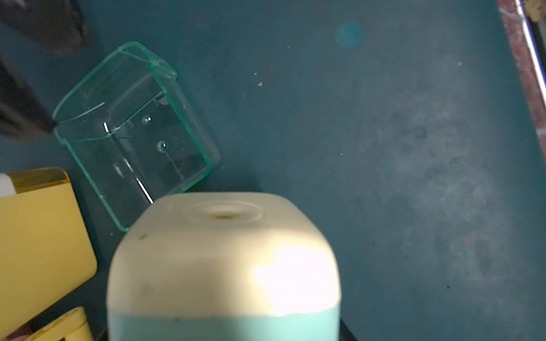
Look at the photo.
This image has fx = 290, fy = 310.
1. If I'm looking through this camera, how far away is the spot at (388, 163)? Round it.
Looks like 13 centimeters.
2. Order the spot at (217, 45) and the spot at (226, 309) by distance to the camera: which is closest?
The spot at (226, 309), I think.
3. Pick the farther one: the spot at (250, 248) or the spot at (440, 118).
Looks like the spot at (440, 118).
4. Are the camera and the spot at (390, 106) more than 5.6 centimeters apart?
Yes.
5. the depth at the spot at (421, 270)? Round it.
Depth: 13 centimeters.
